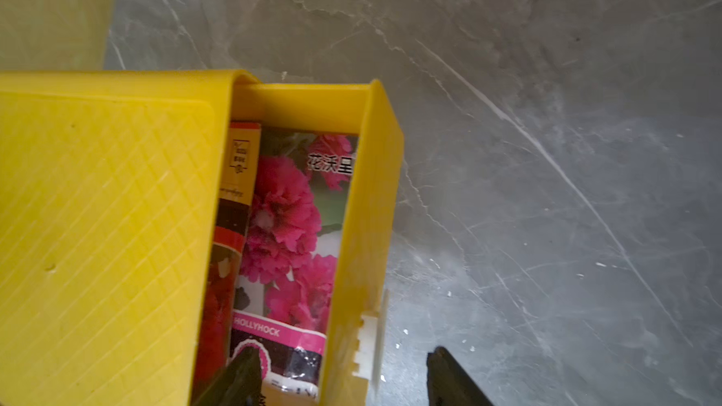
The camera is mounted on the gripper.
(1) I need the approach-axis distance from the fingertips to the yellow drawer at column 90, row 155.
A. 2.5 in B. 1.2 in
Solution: A
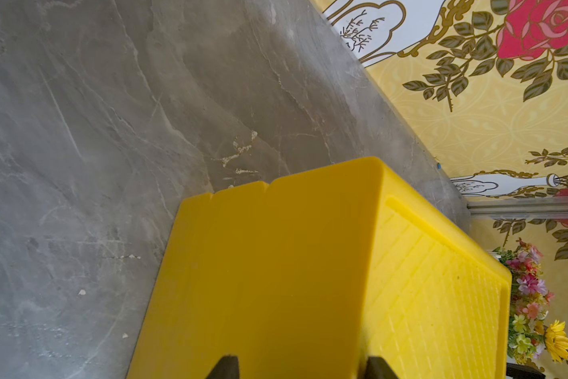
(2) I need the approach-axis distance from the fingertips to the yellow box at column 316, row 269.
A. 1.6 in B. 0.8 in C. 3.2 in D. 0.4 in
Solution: B
